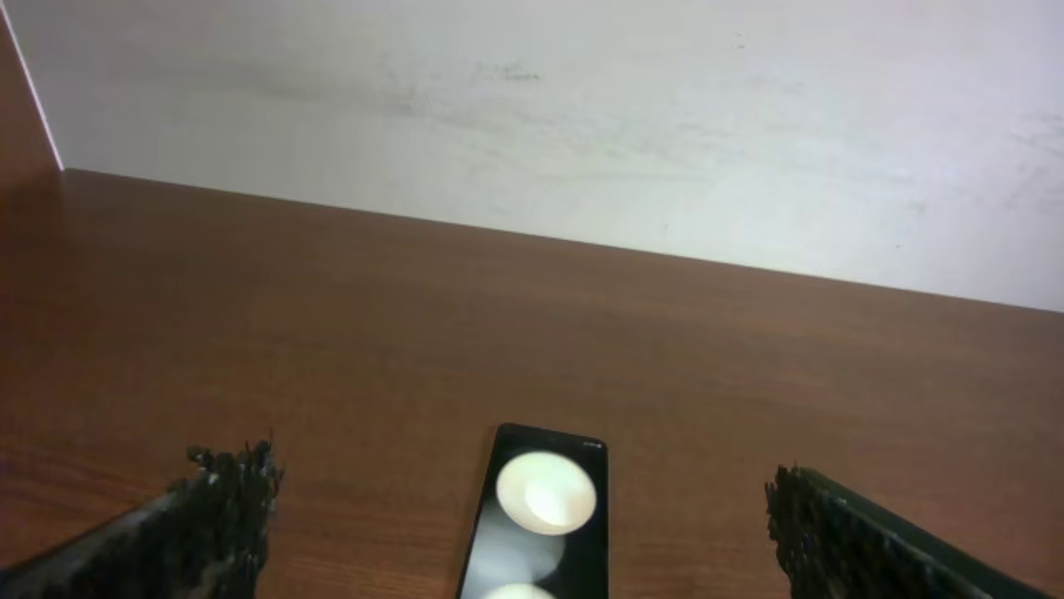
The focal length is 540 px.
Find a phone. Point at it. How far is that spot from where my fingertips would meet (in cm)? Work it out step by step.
Where the fingertips would meet: pixel (527, 491), depth ≈ 9.5 cm
Phone: pixel (537, 556), depth ≈ 26.9 cm
Ahead = object depth − fingertip depth = 26.9 − 9.5 = 17.4 cm
Right of the fingertips ≈ 0.3 cm
Down from the fingertips ≈ 9.4 cm
Straight-line distance = √(ahead² + right² + down²) = √(17.4² + 0.3² + 9.4²) = 19.8 cm
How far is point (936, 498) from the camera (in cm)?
34.6
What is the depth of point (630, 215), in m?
0.606
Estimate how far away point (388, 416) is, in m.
0.347
